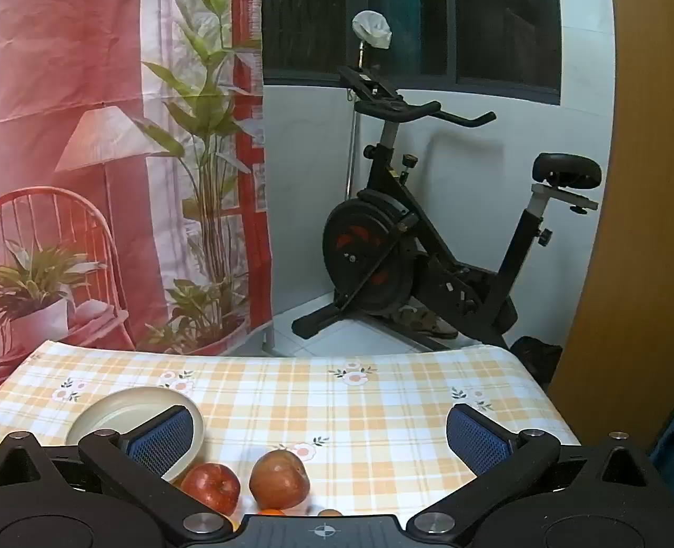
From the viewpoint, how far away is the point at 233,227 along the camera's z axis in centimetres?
107.9

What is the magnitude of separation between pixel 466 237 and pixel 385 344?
1.802 feet

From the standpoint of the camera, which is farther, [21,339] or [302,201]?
[302,201]

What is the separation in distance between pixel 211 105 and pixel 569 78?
113.2 centimetres

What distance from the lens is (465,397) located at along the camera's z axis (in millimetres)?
540

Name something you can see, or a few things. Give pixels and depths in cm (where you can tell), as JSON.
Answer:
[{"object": "black exercise bike", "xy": [417, 263], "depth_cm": 142.5}, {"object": "wooden panel", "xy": [663, 210]}, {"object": "duller reddish-brown apple", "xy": [280, 480], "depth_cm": 34.9}, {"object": "red apple", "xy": [212, 487], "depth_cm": 33.2}, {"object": "tablecloth", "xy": [364, 411], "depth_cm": 51.5}]

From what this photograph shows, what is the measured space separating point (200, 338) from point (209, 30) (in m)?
0.851

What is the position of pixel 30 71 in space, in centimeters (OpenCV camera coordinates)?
(-57.1, -41.1, 50.1)

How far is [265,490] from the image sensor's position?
345mm

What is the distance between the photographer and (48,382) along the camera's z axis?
0.525 m

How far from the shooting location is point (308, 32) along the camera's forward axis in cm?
160.4

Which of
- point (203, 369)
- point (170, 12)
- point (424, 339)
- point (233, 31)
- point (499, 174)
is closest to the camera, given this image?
point (203, 369)

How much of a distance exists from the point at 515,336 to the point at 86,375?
4.838 ft

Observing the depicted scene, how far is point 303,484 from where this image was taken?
356 mm

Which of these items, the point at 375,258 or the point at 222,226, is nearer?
the point at 222,226

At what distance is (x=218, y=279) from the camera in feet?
3.536

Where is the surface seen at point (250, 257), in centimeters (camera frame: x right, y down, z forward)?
(-25.9, -5.2, 115.7)

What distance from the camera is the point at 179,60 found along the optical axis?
78.8 cm
